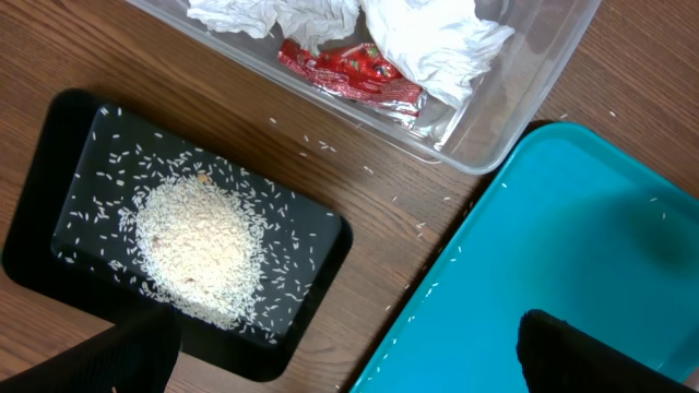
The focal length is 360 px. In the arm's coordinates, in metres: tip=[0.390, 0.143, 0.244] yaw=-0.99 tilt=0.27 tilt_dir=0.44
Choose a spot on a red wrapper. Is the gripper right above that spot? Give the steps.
Red wrapper: at (353, 72)
Spot straight below the gripper: (339, 182)
Gap right in the picture ≈ 0.011 m
Gap up in the picture ≈ 0.097 m
Picture right, in the arm's axes = (cos(yaw), sin(yaw)) = (cos(-0.99), sin(-0.99)) = (0.549, -0.836)
Picture up, in the arm's axes = (-sin(yaw), cos(yaw)) = (0.836, 0.549)
Move = gap right × picture right + gap up × picture up = 0.011 × (0.549, -0.836) + 0.097 × (0.836, 0.549) = (0.087, 0.044) m
Target = tip + move = (0.390, 0.143) + (0.087, 0.044) = (0.477, 0.187) m
Length of the move = √(0.087² + 0.044²) = 0.097 m
Lined up (within 0.02 m)? 0.097 ≥ 0.02, so no
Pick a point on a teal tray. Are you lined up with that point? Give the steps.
Teal tray: at (573, 246)
Spot straight below the gripper: (339, 182)
Gap right in the picture ≈ 0.236 m
Gap up in the picture ≈ -0.063 m
Picture right, in the arm's axes = (cos(yaw), sin(yaw)) = (cos(-0.99), sin(-0.99)) = (0.549, -0.836)
Picture up, in the arm's axes = (-sin(yaw), cos(yaw)) = (0.836, 0.549)
Move = gap right × picture right + gap up × picture up = 0.236 × (0.549, -0.836) + (-0.063) × (0.836, 0.549) = (0.077, -0.232) m
Target = tip + move = (0.390, 0.143) + (0.077, -0.232) = (0.467, -0.089) m
Length of the move = √(0.077² + (-0.232)²) = 0.244 m
Lined up (within 0.02 m)? 0.244 ≥ 0.02, so no
